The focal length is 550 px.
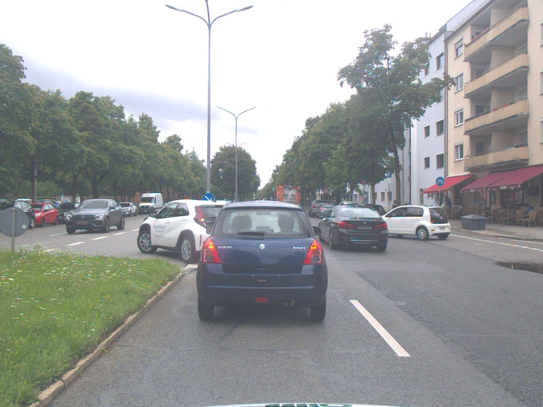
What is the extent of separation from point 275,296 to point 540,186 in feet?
99.0

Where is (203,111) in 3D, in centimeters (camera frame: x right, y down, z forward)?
(-324, -420, 2613)

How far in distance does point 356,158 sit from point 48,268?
3274cm

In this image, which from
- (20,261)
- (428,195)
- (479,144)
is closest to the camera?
(20,261)

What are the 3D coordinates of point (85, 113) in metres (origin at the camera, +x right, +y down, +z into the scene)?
(-16.72, -7.70, 49.45)

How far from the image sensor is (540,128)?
106 ft

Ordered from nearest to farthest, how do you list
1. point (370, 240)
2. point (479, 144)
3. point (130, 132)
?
point (370, 240) < point (479, 144) < point (130, 132)

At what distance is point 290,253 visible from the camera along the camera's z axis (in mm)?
6705

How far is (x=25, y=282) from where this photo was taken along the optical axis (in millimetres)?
7947

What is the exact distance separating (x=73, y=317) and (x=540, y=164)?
3192cm

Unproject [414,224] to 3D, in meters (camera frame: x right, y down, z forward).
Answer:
(6.28, 0.88, 24.00)

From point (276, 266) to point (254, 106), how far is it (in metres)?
50.4

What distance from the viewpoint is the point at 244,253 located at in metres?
6.74

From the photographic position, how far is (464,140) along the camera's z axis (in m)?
43.9

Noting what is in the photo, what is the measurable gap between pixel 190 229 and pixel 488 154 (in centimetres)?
3057

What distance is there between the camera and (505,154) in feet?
117

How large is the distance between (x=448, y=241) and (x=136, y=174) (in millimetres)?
47737

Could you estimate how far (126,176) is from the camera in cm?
6643

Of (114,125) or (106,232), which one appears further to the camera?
(114,125)

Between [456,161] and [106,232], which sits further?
[456,161]

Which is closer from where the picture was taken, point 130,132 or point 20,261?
point 20,261

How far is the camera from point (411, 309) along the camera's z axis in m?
7.80

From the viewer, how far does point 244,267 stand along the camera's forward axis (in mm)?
6687
